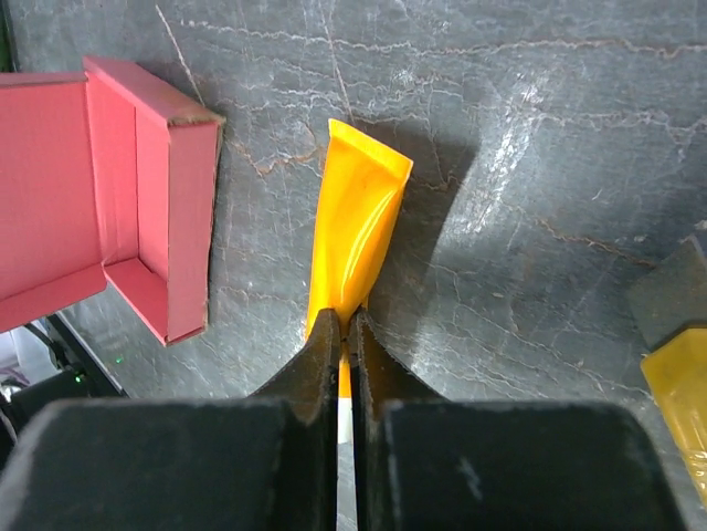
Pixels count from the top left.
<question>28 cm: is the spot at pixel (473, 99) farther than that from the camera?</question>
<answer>no</answer>
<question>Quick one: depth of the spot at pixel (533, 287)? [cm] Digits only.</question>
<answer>12.6</answer>
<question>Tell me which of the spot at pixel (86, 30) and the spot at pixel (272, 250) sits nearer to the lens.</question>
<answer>spot at pixel (272, 250)</answer>
